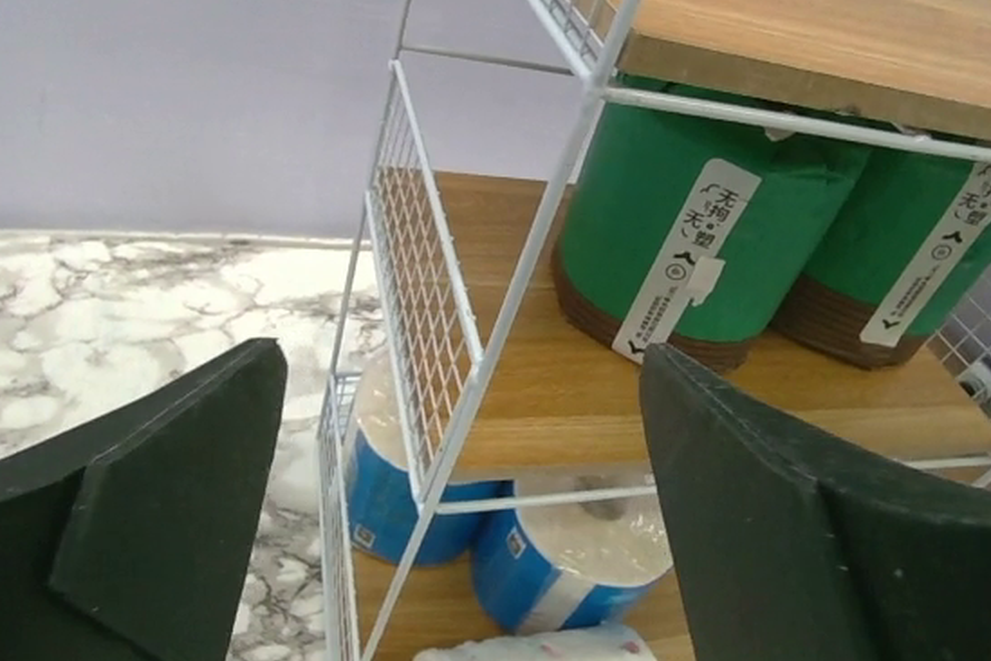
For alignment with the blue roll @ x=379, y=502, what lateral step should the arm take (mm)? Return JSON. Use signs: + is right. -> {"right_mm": -55}
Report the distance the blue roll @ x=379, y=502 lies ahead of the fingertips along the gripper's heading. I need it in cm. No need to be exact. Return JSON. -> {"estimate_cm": 8}
